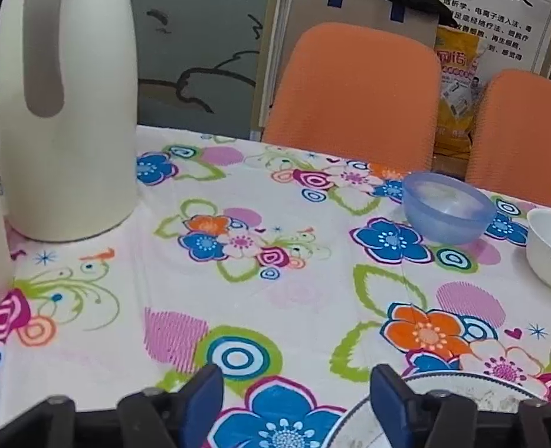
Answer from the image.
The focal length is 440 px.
### What is the distance between the point at (249, 51) and the point at (276, 125), measured point to point?
a: 43.1 inches b: 23.6 inches
b

### Which is farther out, the point at (243, 8) or the point at (415, 26)?
a: the point at (243, 8) b: the point at (415, 26)
a

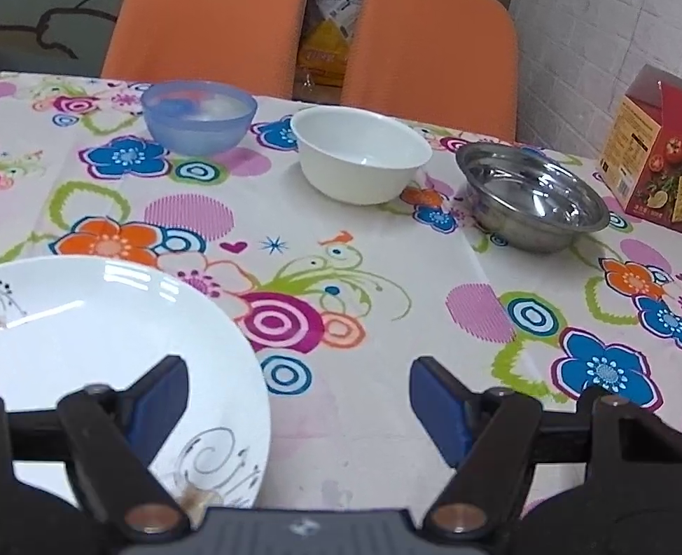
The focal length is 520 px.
### What is the distance between the point at (181, 469) and the point at (131, 416), measured point to point?
a: 6.0 inches b: 3.4 inches c: 10.6 inches d: 18.6 inches
b

### Which is farther out, the point at (465, 92) or the point at (621, 65)?
a: the point at (621, 65) b: the point at (465, 92)
b

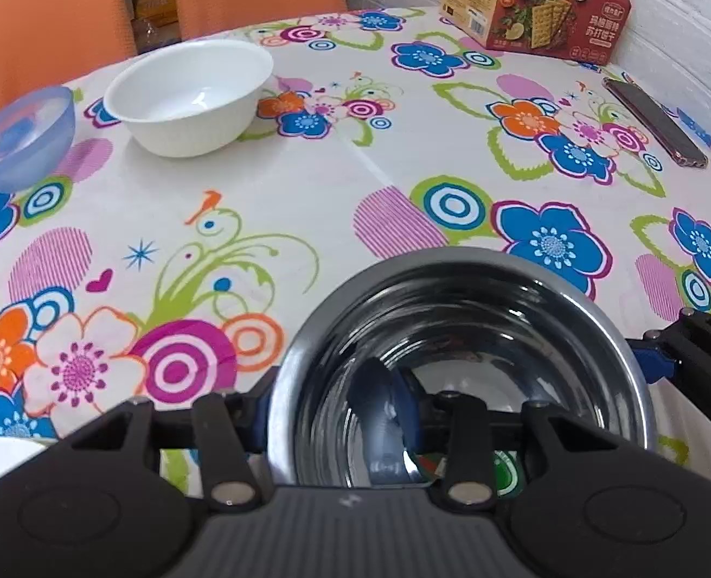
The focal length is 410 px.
### What is the distance between the point at (550, 78) and the point at (115, 460), measured point to point?
a: 9.7 inches b: 35.4 inches c: 18.5 inches d: 67.9 inches
c

### Which is farther out, the point at (214, 403) or the point at (511, 379)?
a: the point at (511, 379) b: the point at (214, 403)
a

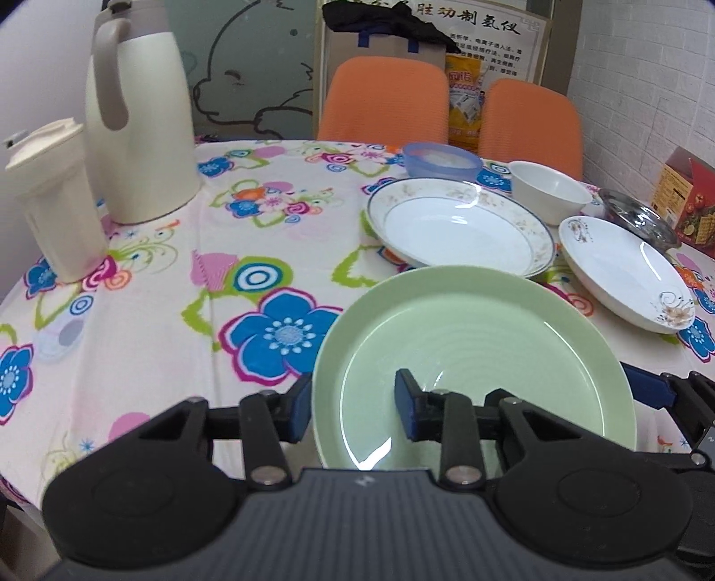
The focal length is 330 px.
### What is the distance between the point at (428, 290) and the point at (355, 353), measured point to point?
a: 2.3 inches b: 1.5 inches
a

### Which is farther out, the point at (596, 418) or the point at (148, 357)?
a: the point at (148, 357) b: the point at (596, 418)
a

